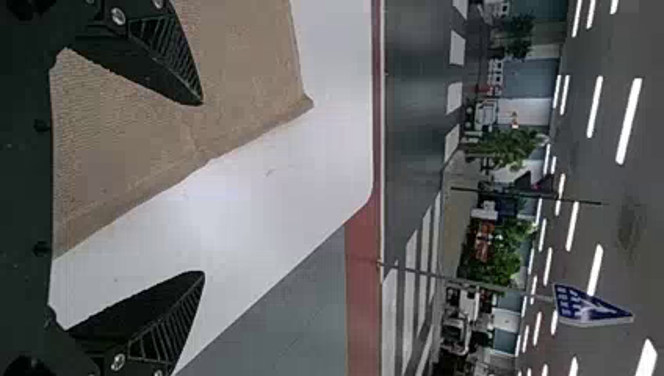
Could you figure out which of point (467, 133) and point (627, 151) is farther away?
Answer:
point (467, 133)
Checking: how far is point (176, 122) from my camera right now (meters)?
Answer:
around 0.28 metres
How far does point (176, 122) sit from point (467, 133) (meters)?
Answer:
around 9.55 metres
